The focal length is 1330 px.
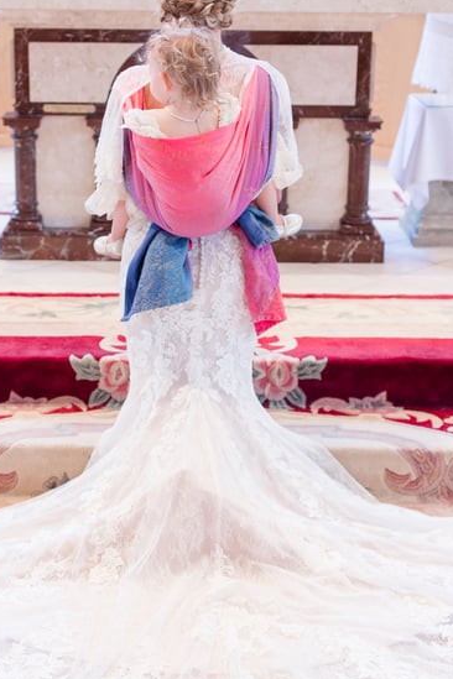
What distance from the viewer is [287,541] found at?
3.29 m

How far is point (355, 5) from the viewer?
520 centimetres

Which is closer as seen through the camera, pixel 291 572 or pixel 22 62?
pixel 291 572

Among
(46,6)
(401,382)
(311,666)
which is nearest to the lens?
(311,666)

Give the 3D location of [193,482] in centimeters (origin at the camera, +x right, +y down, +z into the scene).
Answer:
(-8, 35, 324)

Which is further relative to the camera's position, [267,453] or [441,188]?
[441,188]

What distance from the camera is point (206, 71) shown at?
9.86 ft

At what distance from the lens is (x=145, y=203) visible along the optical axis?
10.6ft

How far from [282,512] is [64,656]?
0.66 m

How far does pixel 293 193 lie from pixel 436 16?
3.49 ft

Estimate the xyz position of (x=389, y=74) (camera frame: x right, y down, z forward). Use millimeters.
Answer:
(975, -1587, 7925)

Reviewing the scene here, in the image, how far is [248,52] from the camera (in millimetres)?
5348

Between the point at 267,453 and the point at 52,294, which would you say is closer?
the point at 267,453

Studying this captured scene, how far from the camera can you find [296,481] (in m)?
3.42

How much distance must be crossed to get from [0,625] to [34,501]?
1.69ft

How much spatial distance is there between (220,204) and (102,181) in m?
0.32

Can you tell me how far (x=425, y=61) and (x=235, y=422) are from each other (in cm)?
297

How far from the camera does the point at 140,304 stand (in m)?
3.26

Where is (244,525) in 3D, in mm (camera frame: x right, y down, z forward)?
(44, 452, 3263)

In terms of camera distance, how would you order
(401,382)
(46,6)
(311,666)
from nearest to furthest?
(311,666)
(401,382)
(46,6)

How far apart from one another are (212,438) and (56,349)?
122 cm

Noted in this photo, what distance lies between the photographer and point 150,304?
10.7 feet

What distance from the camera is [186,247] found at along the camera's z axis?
3.28 m
